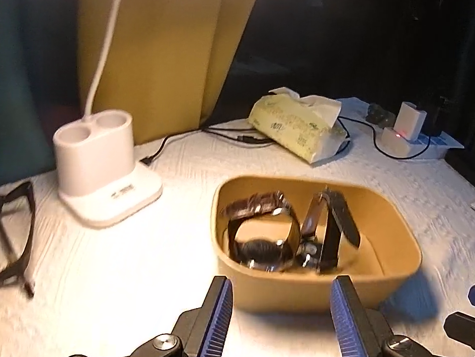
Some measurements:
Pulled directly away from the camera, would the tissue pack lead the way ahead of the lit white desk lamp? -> yes
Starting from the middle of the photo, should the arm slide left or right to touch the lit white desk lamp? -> left
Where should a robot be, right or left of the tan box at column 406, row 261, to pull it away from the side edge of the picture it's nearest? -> left
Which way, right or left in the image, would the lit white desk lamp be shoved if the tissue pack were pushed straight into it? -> left
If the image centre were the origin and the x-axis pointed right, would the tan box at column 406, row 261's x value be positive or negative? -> positive
